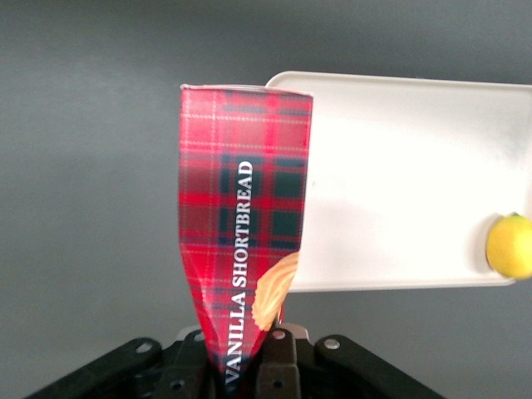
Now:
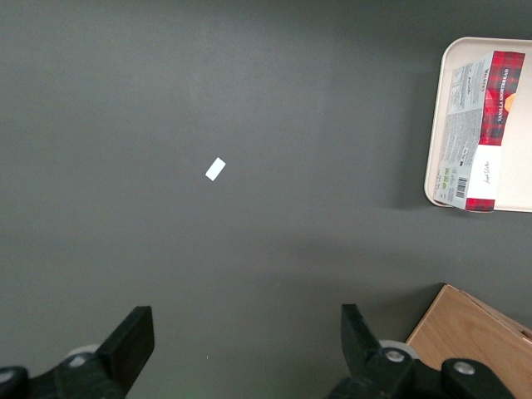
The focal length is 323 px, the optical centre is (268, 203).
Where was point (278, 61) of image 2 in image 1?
[22, 109]
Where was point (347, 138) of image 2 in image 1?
[143, 212]
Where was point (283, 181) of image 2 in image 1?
[57, 277]
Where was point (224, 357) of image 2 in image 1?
out of view
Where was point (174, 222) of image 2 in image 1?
out of view
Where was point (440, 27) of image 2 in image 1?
[254, 57]
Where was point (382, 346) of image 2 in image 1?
on the gripper
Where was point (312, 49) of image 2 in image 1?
[72, 90]
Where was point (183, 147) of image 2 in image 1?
out of view
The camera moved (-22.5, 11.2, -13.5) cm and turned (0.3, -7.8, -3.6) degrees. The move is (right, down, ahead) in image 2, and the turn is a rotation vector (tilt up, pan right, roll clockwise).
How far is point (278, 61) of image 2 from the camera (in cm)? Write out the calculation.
Match in image 1: (22, 109)
Lens distortion: small
With the camera's turn undone = (22, 109) rotated by (-0.3, 7.8, 3.6) degrees = (91, 106)
Shift in x = 91 − 278 = -187 px
Pixels from centre = 91 − 268 = -177 px
Depth = (focal length × move right − pixels from centre × move ahead) / shift = (323 × (-22.5) − (-177) × (-13.5)) / (-187) = (-7267.5 − 2389.5) / (-187) = -9657 / (-187) = 51.6 cm
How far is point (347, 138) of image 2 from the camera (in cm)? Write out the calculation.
Match in image 1: (143, 212)
Lens distortion: small
With the camera's turn undone = (143, 212) rotated by (-0.3, 7.8, 3.6) degrees = (191, 207)
Shift in x = 191 − 347 = -156 px
Pixels from centre = 191 − 268 = -77 px
Depth = (focal length × move right − pixels from centre × move ahead) / shift = (323 × (-22.5) − (-77) × (-13.5)) / (-156) = (-7267.5 − 1039.5) / (-156) = -8307 / (-156) = 53.2 cm
